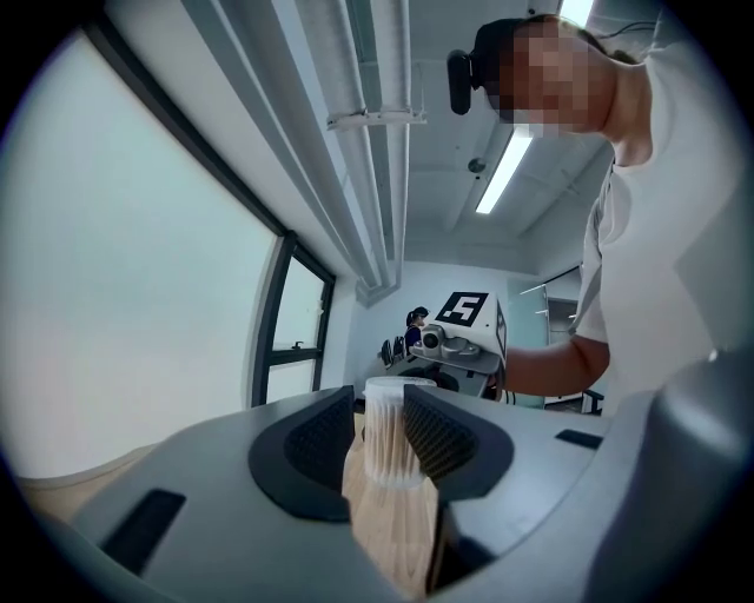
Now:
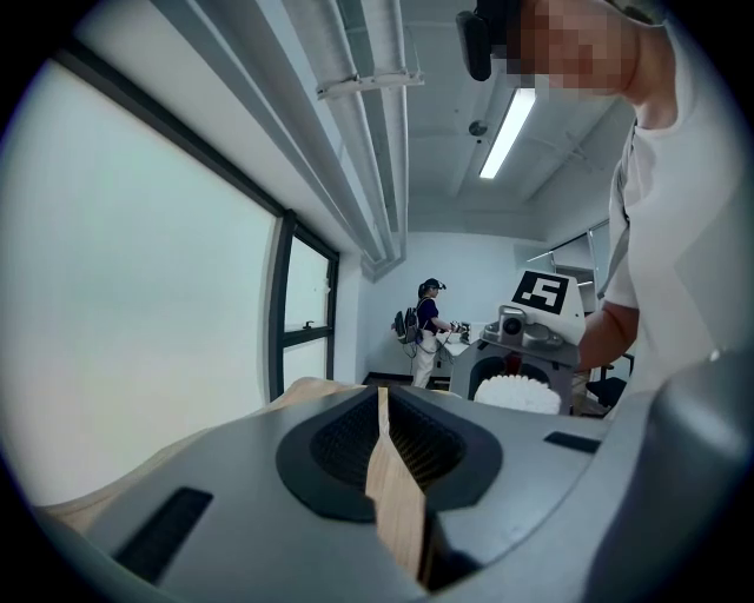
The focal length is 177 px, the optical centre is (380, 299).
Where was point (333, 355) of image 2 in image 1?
[320, 377]
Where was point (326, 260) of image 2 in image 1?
[322, 283]
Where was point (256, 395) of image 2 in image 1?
[238, 407]
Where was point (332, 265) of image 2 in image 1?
[328, 288]
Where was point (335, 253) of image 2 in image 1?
[331, 276]
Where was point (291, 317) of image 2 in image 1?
[281, 336]
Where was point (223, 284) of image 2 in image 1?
[217, 295]
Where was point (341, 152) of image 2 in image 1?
[344, 181]
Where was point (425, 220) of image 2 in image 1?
[422, 251]
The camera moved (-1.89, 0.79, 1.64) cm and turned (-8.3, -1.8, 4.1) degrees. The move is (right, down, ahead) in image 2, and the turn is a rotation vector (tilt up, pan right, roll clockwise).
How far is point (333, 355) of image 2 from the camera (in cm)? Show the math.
Match in image 1: (320, 377)
Lens distortion: small
Without the rotation = (320, 377) rotated by (8.3, 1.8, -4.1) degrees = (334, 351)
Disparity in y = 351 - 355 = -4 px, too small to triangulate
Estimated depth ≈ 192.6 cm
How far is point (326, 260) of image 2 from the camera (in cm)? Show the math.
Match in image 1: (322, 283)
Lens distortion: small
Without the rotation = (322, 283) rotated by (8.3, 1.8, -4.1) degrees = (325, 261)
Disparity in x = 325 - 326 = -1 px, too small to triangulate
Estimated depth ≈ 188.5 cm
